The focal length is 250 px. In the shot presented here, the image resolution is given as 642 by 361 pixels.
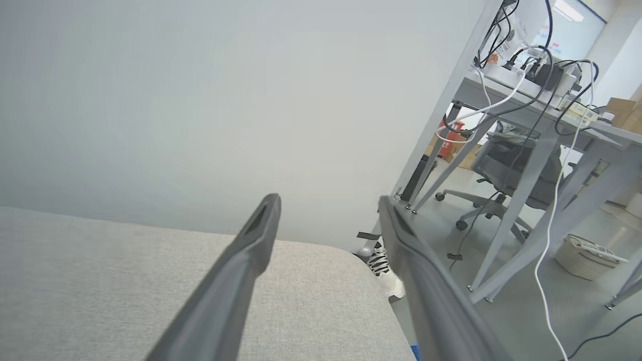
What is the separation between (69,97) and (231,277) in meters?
0.55

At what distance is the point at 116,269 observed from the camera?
0.28 meters

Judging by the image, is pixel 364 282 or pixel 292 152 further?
pixel 292 152

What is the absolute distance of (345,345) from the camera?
303 mm

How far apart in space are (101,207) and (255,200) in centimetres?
32.1

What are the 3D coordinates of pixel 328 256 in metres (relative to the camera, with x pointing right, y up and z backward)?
(0.016, -0.138, -0.446)

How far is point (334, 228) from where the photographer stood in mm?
582

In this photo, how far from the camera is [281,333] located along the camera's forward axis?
28.7cm

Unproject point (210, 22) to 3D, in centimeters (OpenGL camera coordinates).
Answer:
(-16.8, 24.4, -37.4)

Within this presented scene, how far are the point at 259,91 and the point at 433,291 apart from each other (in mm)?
427

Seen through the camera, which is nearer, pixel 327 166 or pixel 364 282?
pixel 364 282

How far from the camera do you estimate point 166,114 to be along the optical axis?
0.43 m

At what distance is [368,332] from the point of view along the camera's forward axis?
33.2cm

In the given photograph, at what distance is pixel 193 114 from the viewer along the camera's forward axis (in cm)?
43.4

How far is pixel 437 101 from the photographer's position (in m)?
0.46

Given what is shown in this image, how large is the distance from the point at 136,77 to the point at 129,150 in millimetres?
136

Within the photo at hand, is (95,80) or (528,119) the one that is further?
(528,119)

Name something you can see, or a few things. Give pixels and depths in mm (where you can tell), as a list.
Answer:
- office chair [501,166]
- desk [526,95]: 540 mm
